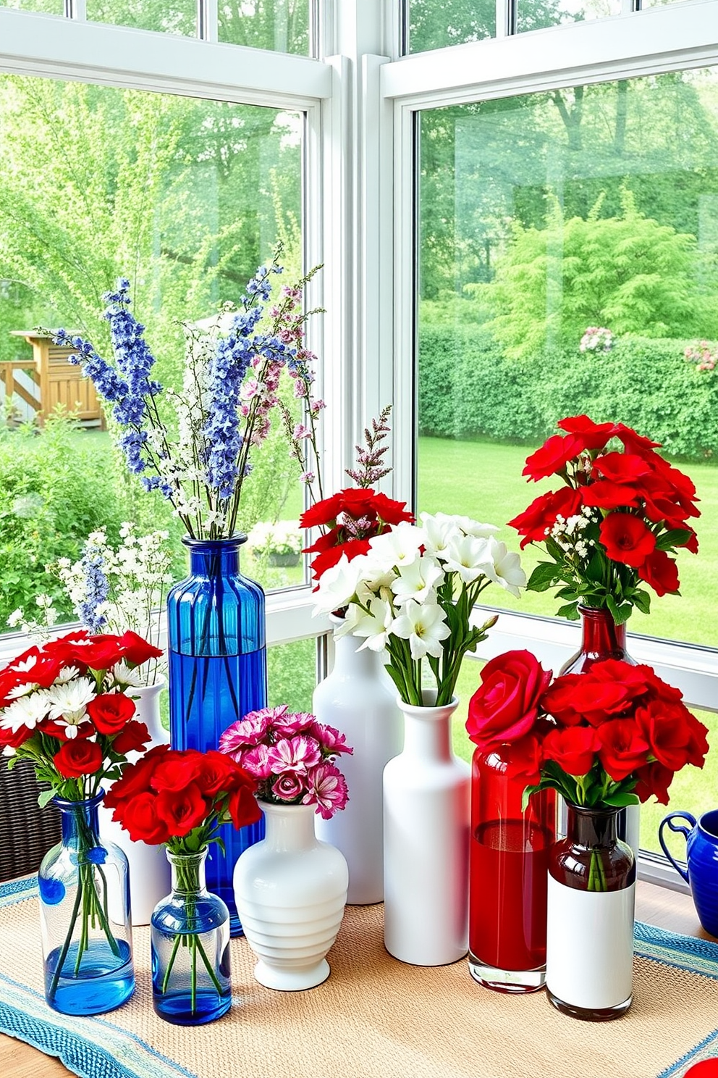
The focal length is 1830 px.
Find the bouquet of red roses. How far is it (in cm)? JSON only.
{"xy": [587, 729], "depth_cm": 116.7}
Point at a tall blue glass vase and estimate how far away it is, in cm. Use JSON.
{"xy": [216, 671], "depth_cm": 130.2}
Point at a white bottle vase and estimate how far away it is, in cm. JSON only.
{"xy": [362, 770], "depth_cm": 134.0}
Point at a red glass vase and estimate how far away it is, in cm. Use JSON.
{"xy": [507, 876], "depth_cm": 124.6}
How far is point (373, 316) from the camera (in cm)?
170.8
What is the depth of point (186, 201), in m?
1.600
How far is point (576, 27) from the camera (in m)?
1.494
